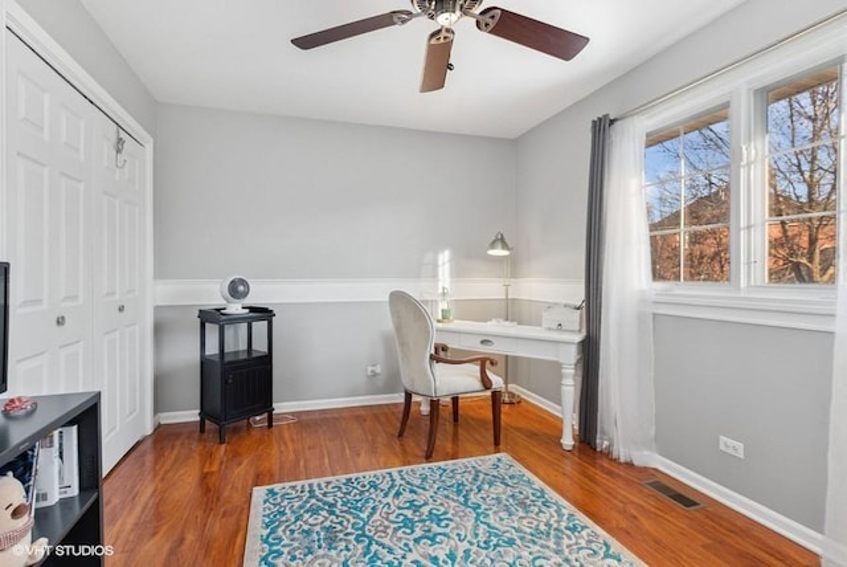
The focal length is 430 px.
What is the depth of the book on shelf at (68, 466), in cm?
138.7
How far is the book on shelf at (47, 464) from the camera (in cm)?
134.2
